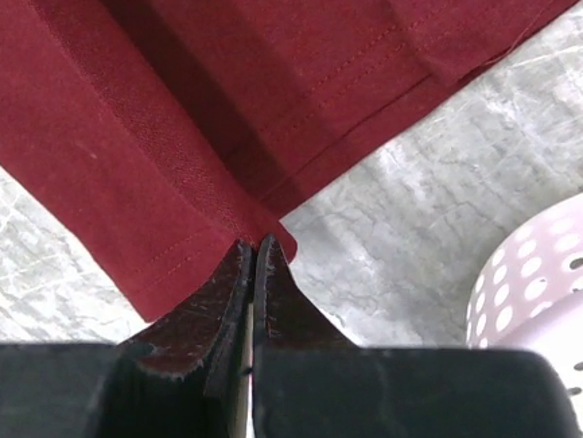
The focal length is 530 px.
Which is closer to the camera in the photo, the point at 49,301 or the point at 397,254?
the point at 397,254

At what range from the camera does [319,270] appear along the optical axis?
8.20 inches

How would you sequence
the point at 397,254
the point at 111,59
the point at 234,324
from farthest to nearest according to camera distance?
the point at 397,254, the point at 111,59, the point at 234,324

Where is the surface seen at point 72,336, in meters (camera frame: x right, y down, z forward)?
(-0.100, 0.053, 0.241)

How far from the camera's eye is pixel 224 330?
0.282 feet

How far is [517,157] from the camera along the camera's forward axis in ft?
0.588

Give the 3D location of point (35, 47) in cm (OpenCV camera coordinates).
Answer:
(-9.1, -6.1, 18.2)

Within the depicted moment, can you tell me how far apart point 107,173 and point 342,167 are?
0.297 ft

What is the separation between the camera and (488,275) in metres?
0.174

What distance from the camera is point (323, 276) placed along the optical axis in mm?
209

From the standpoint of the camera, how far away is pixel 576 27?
15.9 cm

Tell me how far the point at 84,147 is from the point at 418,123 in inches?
4.86

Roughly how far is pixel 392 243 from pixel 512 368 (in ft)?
0.547

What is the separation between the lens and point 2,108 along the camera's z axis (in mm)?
194

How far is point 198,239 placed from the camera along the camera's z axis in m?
0.208

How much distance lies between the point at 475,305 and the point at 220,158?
10.0 centimetres

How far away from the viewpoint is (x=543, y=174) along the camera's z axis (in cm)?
18.1

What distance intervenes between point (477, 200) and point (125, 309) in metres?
0.150

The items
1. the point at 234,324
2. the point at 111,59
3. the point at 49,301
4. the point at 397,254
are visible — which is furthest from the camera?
the point at 49,301

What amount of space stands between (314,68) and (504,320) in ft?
0.311

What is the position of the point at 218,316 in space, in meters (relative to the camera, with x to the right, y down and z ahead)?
(-0.013, 0.017, 0.092)

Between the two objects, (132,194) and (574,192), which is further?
(132,194)
